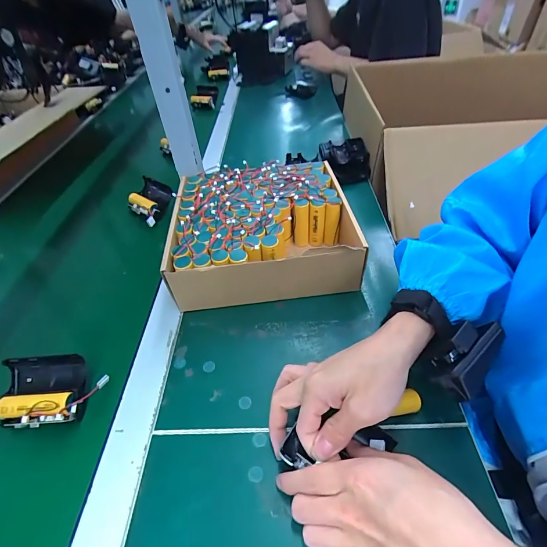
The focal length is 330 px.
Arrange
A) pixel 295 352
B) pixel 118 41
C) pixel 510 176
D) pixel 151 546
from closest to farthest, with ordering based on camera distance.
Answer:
pixel 151 546 < pixel 510 176 < pixel 295 352 < pixel 118 41

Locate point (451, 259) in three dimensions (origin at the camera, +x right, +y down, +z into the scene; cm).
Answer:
(16.0, -1.3, 29.8)

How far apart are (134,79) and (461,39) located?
1374 millimetres

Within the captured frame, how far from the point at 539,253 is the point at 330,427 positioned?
21.6 cm

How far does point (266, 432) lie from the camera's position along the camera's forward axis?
0.313 m

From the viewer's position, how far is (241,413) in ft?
1.085

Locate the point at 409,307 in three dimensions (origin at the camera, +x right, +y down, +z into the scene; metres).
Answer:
(0.113, 0.028, 0.275)

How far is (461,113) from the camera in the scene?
887 millimetres

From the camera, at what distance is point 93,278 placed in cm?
87.9

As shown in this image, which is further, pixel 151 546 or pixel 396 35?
pixel 396 35

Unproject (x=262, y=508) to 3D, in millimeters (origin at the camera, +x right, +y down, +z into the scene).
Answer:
(-9, 194, 273)

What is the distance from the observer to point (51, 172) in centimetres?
126.2

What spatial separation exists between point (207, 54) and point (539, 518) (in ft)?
6.588

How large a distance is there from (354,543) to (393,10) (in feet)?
3.282

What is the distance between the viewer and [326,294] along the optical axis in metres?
0.431

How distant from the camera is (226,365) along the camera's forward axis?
1.214ft

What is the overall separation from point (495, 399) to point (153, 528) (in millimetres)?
319

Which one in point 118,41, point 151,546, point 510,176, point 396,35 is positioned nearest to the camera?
point 151,546

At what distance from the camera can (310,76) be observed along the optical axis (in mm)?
1183

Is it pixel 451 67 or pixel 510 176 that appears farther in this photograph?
pixel 451 67

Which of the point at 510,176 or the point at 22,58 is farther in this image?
the point at 22,58

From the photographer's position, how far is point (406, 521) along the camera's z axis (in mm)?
202

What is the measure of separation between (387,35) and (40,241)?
0.940 metres
